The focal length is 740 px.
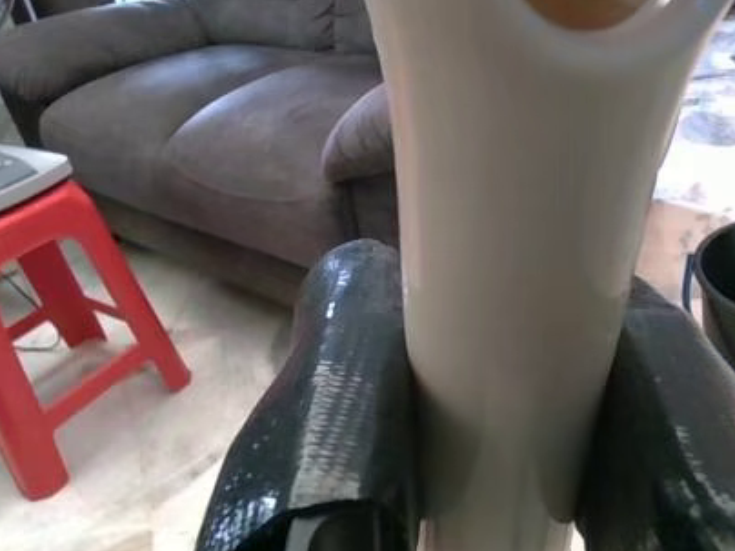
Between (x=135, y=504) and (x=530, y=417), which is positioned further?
(x=135, y=504)

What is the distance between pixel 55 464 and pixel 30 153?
1.553 feet

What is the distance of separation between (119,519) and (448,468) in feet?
3.683

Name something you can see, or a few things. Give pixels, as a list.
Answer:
- cream broom handle (523,168)

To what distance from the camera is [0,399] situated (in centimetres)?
108.8

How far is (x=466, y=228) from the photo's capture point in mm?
62

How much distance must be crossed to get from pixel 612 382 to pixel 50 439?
120.5 centimetres

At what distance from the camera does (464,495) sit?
7.9 centimetres

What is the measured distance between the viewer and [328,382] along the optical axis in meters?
0.067

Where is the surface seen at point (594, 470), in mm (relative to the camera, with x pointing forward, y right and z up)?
(67, 21, -18)

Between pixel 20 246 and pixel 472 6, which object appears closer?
pixel 472 6

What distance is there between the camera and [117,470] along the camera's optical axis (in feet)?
3.837

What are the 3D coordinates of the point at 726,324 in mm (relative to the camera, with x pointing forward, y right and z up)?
(874, 443, -61)

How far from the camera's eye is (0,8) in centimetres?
108.4

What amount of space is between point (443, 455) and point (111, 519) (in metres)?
1.129

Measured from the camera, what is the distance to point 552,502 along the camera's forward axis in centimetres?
7.9

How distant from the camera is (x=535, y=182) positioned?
57mm
